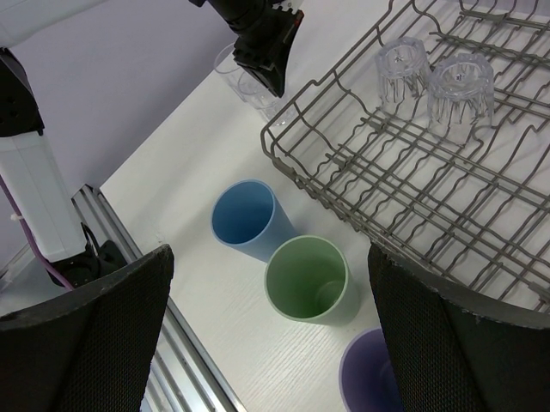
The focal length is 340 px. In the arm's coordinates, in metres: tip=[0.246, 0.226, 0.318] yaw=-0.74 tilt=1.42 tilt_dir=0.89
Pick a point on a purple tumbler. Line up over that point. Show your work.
Purple tumbler: pixel (367, 379)
Where the gripper would land: (373, 346)
Offset right in the image ≈ -0.004 m
Offset up in the image ≈ -0.037 m
Image right, in the arm's axes = (cos(yaw), sin(yaw)) = (cos(-0.74), sin(-0.74)) = (0.738, -0.674)
Image up, in the arm's axes = (-sin(yaw), cos(yaw)) = (0.674, 0.738)
Move = offset right * image right + offset up * image up = -0.004 * (0.738, -0.674) + (-0.037) * (0.674, 0.738) = (-0.028, -0.025) m
Goal = tip + move = (0.246, 0.226) + (-0.028, -0.025) = (0.218, 0.201) m
Length of the move = sqrt((-0.028)^2 + (-0.025)^2) = 0.038 m
Lined up before the move (within 0.02 m)? 0.038 >= 0.02, so no
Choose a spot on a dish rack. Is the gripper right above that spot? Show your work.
Dish rack: pixel (461, 210)
Where the gripper would land: (373, 346)
Offset right in the image ≈ 0.133 m
Offset up in the image ≈ 0.150 m
Image right, in the arm's axes = (cos(yaw), sin(yaw)) = (cos(-0.74), sin(-0.74)) = (0.738, -0.674)
Image up, in the arm's axes = (-sin(yaw), cos(yaw)) = (0.674, 0.738)
Move = offset right * image right + offset up * image up = 0.133 * (0.738, -0.674) + 0.150 * (0.674, 0.738) = (0.199, 0.021) m
Goal = tip + move = (0.246, 0.226) + (0.199, 0.021) = (0.445, 0.247) m
Length of the move = sqrt(0.199^2 + 0.021^2) = 0.200 m
Lined up (within 0.02 m)? 0.200 >= 0.02, so no
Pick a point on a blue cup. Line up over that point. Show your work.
Blue cup: pixel (251, 223)
Where the gripper would land: (373, 346)
Offset right in the image ≈ -0.131 m
Offset up in the image ≈ 0.162 m
Image right, in the arm's axes = (cos(yaw), sin(yaw)) = (cos(-0.74), sin(-0.74)) = (0.738, -0.674)
Image up, in the arm's axes = (-sin(yaw), cos(yaw)) = (0.674, 0.738)
Move = offset right * image right + offset up * image up = -0.131 * (0.738, -0.674) + 0.162 * (0.674, 0.738) = (0.013, 0.208) m
Goal = tip + move = (0.246, 0.226) + (0.013, 0.208) = (0.259, 0.434) m
Length of the move = sqrt(0.013^2 + 0.208^2) = 0.208 m
Lined up before the move (within 0.02 m)? 0.208 >= 0.02, so no
